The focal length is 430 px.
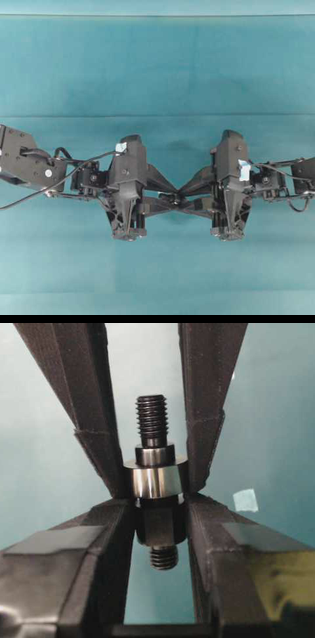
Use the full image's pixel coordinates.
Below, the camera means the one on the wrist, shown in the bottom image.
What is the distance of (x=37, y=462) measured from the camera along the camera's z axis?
259mm

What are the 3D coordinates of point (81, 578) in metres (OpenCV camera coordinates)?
(-0.013, 0.016, 0.071)

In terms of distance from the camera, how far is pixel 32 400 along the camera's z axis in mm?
280

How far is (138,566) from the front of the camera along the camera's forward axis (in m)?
0.220

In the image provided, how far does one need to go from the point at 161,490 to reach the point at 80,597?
0.259 feet

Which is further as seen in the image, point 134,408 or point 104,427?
point 134,408

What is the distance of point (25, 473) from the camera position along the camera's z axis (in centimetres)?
25.7

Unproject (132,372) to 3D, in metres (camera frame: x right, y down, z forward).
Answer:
(-0.016, -0.069, 0.274)

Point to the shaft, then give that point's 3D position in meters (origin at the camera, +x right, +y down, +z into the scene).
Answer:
(156, 520), at (0.000, 0.014, 0.150)

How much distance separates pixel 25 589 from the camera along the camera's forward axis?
0.220 ft

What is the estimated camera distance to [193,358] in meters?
0.103

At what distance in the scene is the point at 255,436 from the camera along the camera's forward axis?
23.8cm

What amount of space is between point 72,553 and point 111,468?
0.064m

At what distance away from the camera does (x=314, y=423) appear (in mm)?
234

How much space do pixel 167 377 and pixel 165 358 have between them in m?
0.015

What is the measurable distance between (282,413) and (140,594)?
0.127 m

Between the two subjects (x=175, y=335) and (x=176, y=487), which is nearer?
(x=176, y=487)

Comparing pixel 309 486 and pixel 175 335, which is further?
pixel 175 335
